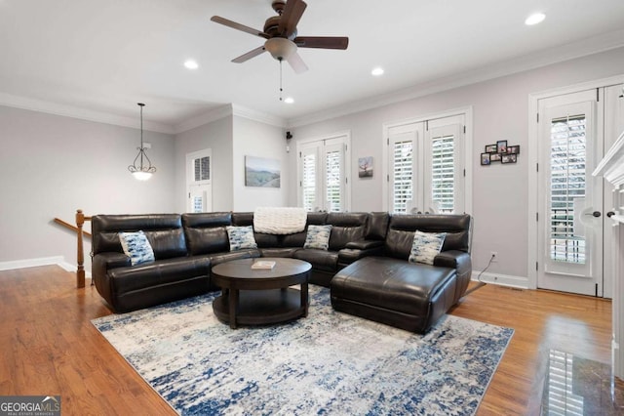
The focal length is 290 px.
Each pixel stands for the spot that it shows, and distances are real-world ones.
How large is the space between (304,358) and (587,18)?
13.7 feet

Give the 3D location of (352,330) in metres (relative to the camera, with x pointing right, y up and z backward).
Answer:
(0.35, -1.06, -2.50)

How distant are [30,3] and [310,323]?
387cm

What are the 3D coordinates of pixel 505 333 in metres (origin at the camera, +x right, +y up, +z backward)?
(1.64, -1.06, -2.45)

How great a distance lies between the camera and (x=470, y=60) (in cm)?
378

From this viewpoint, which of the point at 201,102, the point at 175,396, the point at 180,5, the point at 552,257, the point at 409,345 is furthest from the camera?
the point at 201,102

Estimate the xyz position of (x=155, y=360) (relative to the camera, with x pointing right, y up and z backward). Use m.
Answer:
(-1.11, -1.08, -2.04)

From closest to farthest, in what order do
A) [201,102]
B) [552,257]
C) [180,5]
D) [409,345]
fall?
[409,345]
[180,5]
[552,257]
[201,102]

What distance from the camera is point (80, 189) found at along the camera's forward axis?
564cm

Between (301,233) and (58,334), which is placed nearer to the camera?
(58,334)

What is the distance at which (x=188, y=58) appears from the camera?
367cm

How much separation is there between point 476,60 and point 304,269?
11.5 ft

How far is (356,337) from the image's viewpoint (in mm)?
2371

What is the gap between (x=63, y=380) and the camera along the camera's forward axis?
181 centimetres

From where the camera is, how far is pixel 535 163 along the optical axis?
365cm

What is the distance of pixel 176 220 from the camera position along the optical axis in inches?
157

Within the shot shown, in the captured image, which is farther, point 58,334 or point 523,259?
point 523,259

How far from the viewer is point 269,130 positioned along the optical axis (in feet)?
20.3

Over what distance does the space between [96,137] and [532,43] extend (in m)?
7.38

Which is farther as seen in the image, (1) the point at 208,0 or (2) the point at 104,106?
(2) the point at 104,106

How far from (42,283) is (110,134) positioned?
3323 mm

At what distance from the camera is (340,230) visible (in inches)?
170

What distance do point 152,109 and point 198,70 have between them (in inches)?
90.6
